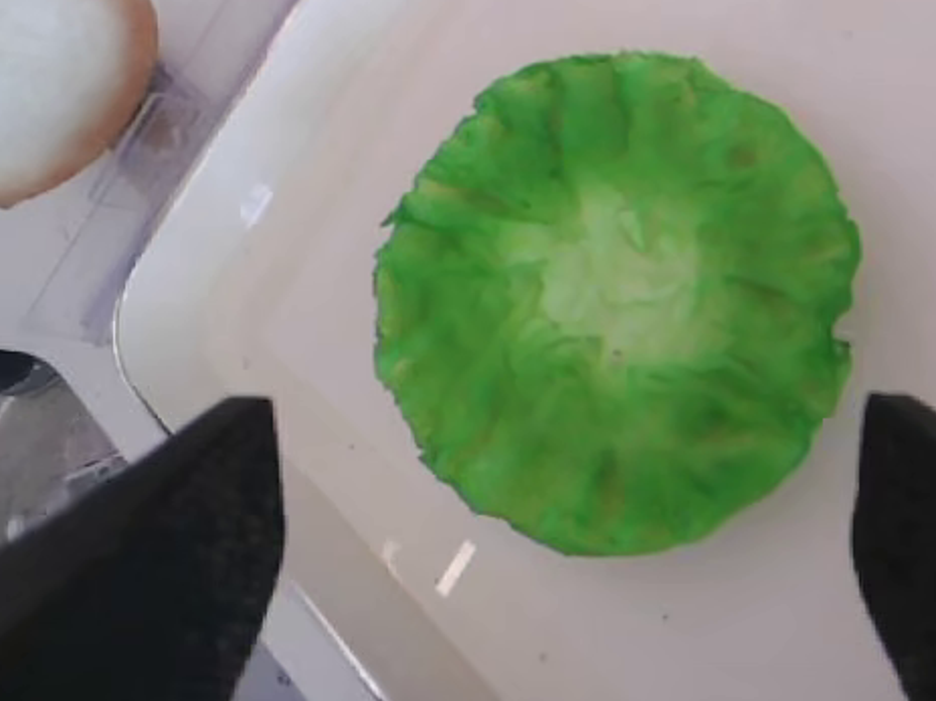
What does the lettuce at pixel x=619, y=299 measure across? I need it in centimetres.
11.7 centimetres
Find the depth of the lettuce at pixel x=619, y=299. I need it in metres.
0.234 metres
